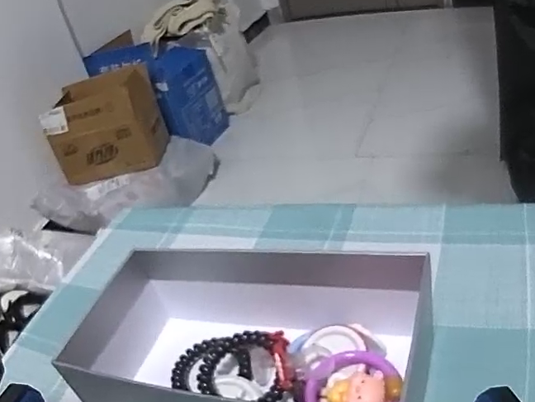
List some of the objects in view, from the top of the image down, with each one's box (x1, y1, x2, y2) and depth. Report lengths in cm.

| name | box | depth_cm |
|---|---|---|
| white plastic bag | [179, 17, 260, 113] | 160.3 |
| blue box | [83, 44, 230, 145] | 140.9 |
| cardboard box | [40, 65, 169, 185] | 116.1 |
| white plastic bag | [33, 137, 217, 233] | 127.5 |

